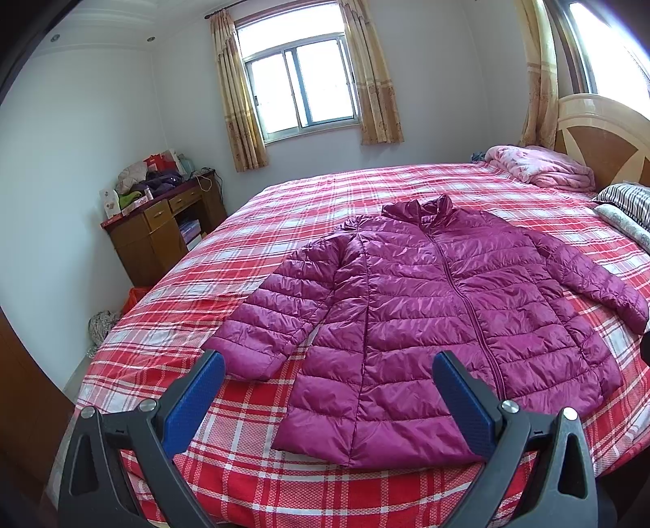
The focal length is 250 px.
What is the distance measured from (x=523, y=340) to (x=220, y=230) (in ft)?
3.302

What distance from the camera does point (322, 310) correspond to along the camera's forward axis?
15.79 inches

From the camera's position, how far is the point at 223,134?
2.080 meters

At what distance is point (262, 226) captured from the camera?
828mm

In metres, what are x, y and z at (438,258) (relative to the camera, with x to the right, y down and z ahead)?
(0.210, -0.040, 0.441)

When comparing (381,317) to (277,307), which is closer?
(381,317)

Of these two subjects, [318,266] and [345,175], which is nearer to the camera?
[318,266]

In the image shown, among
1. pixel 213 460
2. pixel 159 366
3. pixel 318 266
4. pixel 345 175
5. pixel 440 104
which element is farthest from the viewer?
pixel 440 104

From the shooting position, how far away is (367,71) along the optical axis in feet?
5.169

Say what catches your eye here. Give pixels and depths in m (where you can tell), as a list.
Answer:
- magenta quilted puffer jacket [439, 317]: 0.314 m
- cluttered wooden desk [163, 232]: 1.590 m
- curtained window [301, 89]
- red plaid bed [284, 219]: 0.847 m

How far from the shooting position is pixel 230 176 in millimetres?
2325

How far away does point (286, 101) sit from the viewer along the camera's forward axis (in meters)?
1.978

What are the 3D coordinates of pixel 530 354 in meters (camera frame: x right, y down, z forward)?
(0.244, 0.090, 0.215)

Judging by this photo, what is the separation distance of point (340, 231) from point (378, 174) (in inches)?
34.66

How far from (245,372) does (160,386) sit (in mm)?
163

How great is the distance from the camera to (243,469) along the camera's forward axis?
200 millimetres

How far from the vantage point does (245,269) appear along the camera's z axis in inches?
23.16

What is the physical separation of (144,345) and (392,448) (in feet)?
1.530
